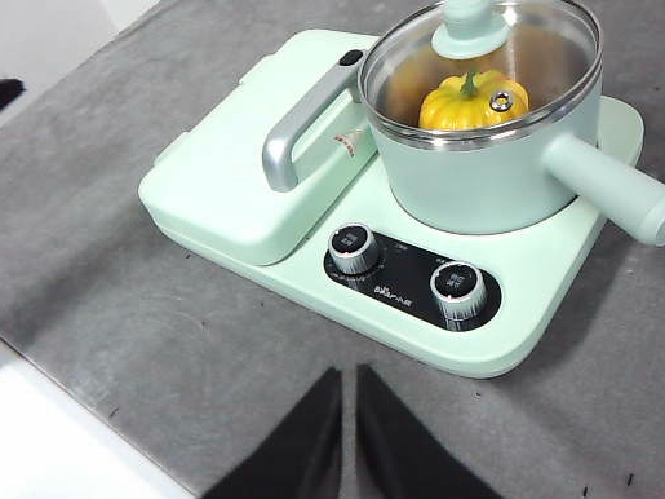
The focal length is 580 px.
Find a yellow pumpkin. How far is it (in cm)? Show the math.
Pixel: (457, 105)
Opposite edges: (422, 102), (527, 96)
Size in pixels = sqrt((527 - 422)^2 + (102 - 96)^2) = 105 px
Real size: about 7.6 cm
Distance from the camera = focal length * real size / size in pixels = 580 * 7.6 / 105 = 42.0 cm
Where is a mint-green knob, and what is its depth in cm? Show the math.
Pixel: (471, 31)
Opposite edges: (432, 44), (492, 8)
Size in pixels = sqrt((492 - 432)^2 + (44 - 8)^2) = 70 px
Real size: about 4.3 cm
Distance from the camera = focal length * real size / size in pixels = 580 * 4.3 / 70 = 35.6 cm
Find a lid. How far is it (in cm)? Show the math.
Pixel: (530, 34)
Opposite edges: (362, 67), (599, 67)
Size in pixels = 599 - 362 = 237 px
Real size: about 15.7 cm
Distance from the camera = focal length * real size / size in pixels = 580 * 15.7 / 237 = 38.4 cm
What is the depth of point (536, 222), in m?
0.395
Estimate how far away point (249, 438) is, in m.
0.415
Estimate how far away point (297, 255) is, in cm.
44.0
